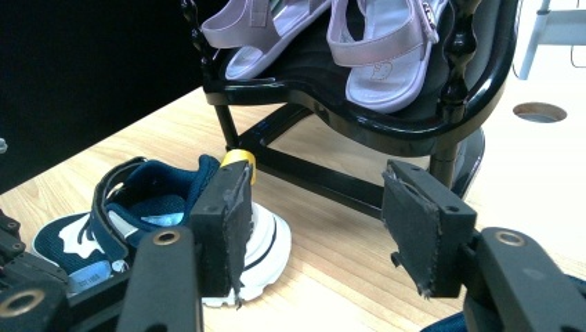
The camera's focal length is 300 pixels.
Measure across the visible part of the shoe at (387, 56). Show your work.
Real size ≈ 6.5 cm
Opposite edges: (333, 56), (429, 56)
Size in the image = 429 − 333 = 96 px
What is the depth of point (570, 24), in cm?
122.7
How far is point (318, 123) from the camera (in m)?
0.412
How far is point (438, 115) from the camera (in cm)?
18.2
